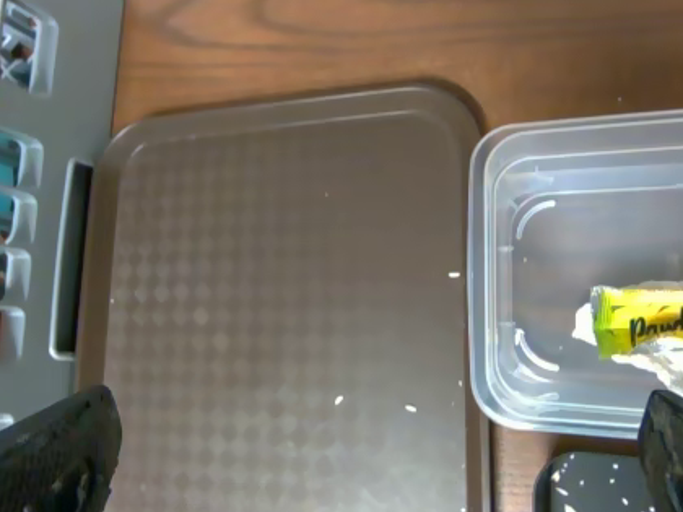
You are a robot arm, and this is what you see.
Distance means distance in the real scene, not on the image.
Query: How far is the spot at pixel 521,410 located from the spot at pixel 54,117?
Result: Best guess: 38.3 cm.
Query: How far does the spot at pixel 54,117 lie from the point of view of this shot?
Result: Looks like 39.9 cm.
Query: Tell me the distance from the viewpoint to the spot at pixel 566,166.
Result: It's 31.1 cm away.
